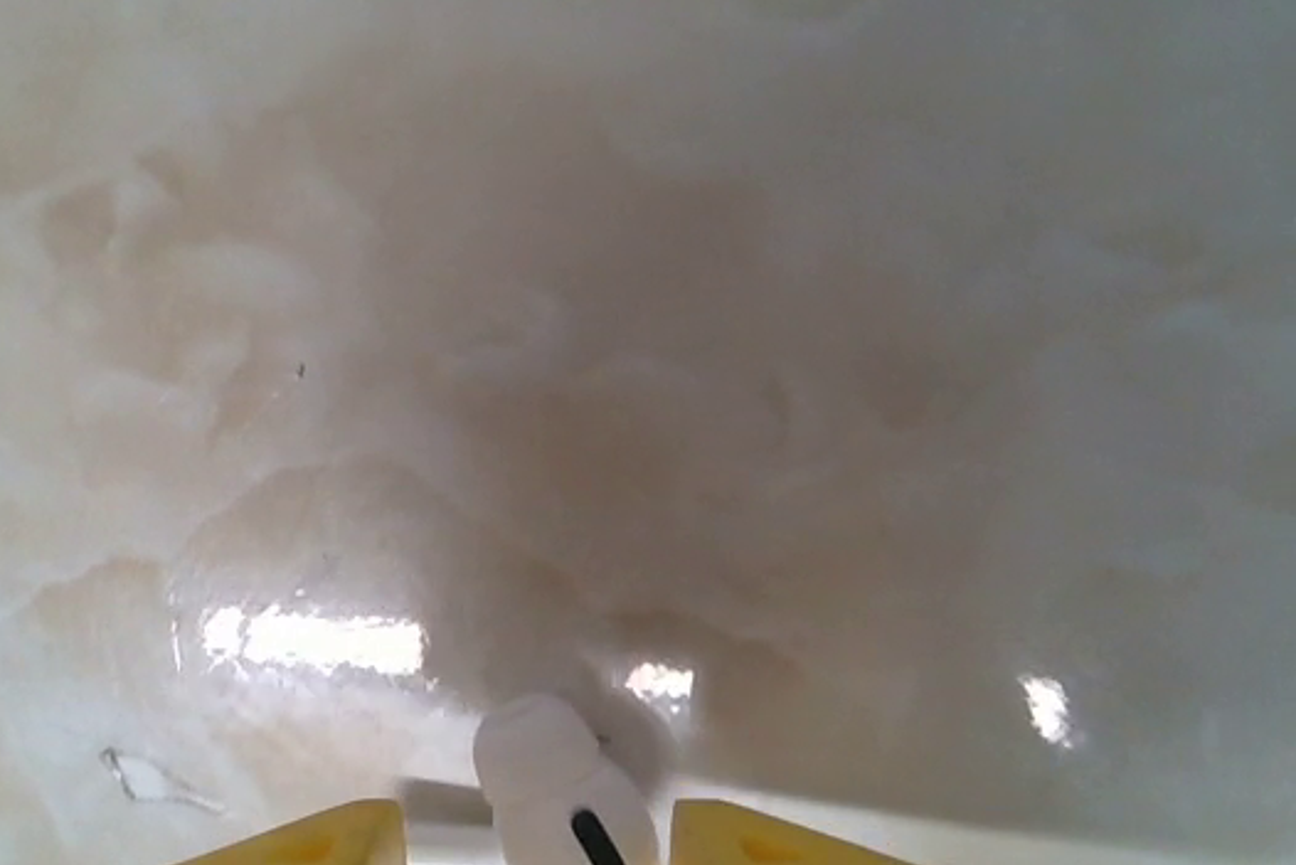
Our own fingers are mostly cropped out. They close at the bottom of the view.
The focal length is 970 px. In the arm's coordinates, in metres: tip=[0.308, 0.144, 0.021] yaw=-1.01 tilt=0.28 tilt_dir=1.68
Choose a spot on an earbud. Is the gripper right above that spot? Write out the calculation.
Earbud: pixel (572, 821)
Going straight down, the gripper lands at: (539, 846)
Error right in the image ≈ 0.002 m
Error up in the image ≈ 0.002 m
Image right, in the arm's axes = (cos(yaw), sin(yaw)) = (cos(-1.01), sin(-1.01)) = (0.532, -0.847)
Image up, in the arm's axes = (-sin(yaw), cos(yaw)) = (0.847, 0.532)
Move = error right × image right + error up × image up = 0.002 × (0.532, -0.847) + 0.002 × (0.847, 0.532) = (0.003, -0.001) m
Target = tip + move = (0.308, 0.144) + (0.003, -0.001) = (0.311, 0.143) m
Distance to move = √(0.003² + (-0.001)²) = 0.003 m
Lined up (within 0.02 m)? 0.003 < 0.02, so yes
